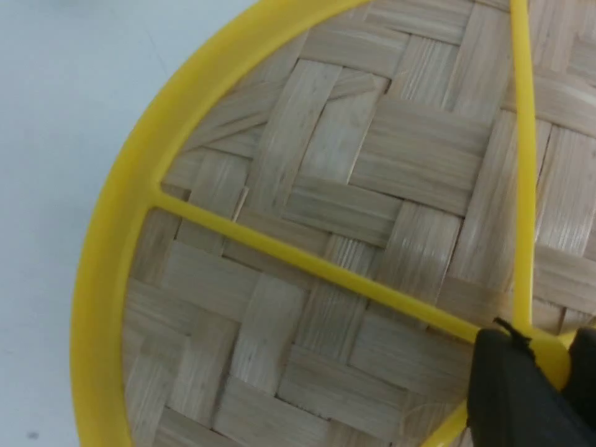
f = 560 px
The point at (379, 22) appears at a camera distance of 15.2 cm.
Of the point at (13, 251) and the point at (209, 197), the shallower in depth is the point at (209, 197).
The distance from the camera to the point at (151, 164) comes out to 15.4 cm.
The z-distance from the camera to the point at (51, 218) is 35.4 cm.
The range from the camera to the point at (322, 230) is 13.9 cm.
